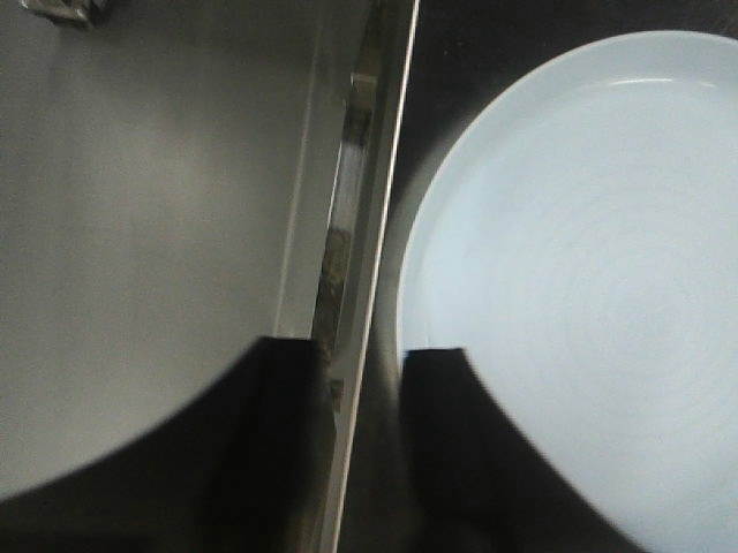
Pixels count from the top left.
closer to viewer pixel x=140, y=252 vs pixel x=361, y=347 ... Pixel x=361, y=347.
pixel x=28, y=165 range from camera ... 90.2 cm.
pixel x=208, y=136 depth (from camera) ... 90.5 cm.
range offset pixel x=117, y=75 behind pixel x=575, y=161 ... 70.6 cm.
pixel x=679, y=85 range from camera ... 19.5 cm.
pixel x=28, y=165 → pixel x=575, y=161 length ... 92.8 cm.
